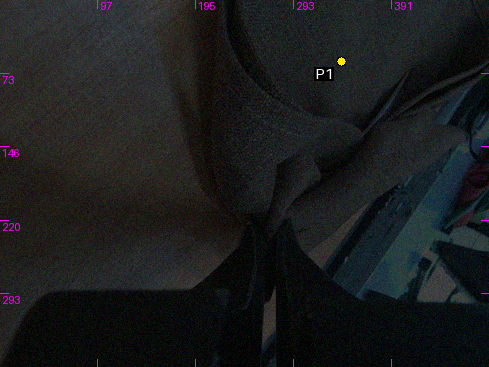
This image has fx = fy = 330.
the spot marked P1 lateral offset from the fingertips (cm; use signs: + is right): 3
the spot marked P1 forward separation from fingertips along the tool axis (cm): 6
